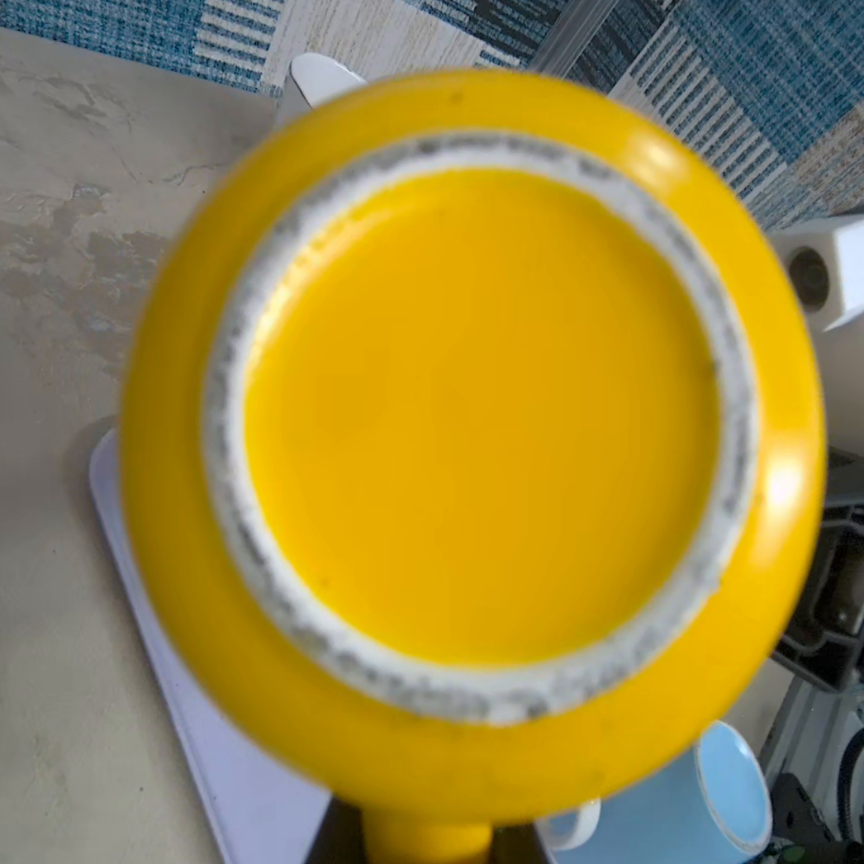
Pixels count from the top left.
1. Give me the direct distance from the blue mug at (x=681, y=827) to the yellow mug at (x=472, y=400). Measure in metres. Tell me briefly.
About 0.305 m.
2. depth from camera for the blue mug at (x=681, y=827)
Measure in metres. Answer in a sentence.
It's roughly 0.272 m from the lens.
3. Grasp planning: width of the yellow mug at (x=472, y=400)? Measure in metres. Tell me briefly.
Best guess: 0.068 m.
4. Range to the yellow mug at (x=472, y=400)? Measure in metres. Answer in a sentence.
Its depth is about 0.051 m.
